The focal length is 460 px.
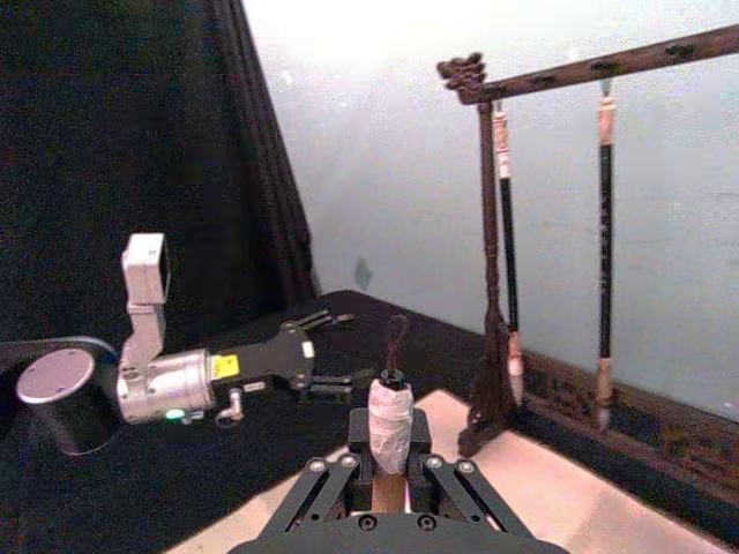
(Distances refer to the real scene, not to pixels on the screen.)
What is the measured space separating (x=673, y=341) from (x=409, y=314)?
1.415 feet

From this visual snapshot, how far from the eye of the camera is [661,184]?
1.409 ft

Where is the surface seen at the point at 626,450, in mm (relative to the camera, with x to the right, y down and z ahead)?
(206, 138, 358)

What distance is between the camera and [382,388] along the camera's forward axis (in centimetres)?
13.6

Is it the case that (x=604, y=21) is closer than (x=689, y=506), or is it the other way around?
(x=689, y=506)

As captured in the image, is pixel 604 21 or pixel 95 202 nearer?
pixel 604 21

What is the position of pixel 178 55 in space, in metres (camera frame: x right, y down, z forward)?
(-0.382, -0.449, 0.914)

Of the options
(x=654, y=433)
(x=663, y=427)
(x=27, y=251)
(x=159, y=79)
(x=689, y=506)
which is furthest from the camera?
(x=159, y=79)

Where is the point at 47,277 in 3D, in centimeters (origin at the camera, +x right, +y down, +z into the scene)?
(-59.5, 0.0, 84.0)

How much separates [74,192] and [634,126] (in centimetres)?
90.3

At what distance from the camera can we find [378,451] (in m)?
0.140

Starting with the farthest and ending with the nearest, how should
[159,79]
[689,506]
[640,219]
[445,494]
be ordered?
[159,79]
[640,219]
[689,506]
[445,494]

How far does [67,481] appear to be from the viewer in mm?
542

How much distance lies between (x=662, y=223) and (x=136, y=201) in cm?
89.0

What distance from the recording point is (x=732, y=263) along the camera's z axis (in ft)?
1.325

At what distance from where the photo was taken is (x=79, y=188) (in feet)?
2.782

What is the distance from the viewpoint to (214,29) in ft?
3.100

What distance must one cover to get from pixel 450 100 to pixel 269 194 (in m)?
0.538

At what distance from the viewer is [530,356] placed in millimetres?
415

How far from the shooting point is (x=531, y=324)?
620 millimetres

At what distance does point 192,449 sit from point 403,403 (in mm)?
507

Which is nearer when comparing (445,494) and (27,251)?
(445,494)

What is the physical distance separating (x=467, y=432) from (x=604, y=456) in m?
0.127
